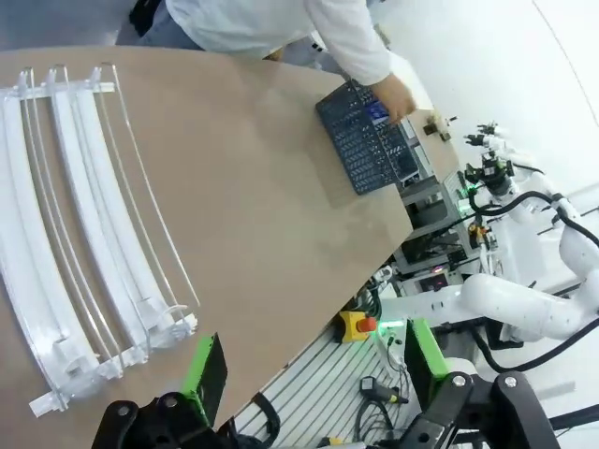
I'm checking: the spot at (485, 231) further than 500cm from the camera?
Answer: no
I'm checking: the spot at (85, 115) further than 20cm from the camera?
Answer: yes
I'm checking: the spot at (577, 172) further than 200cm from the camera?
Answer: yes
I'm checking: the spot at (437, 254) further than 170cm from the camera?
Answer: yes
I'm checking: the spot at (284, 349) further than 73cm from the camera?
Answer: no
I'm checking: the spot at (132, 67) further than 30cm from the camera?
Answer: yes
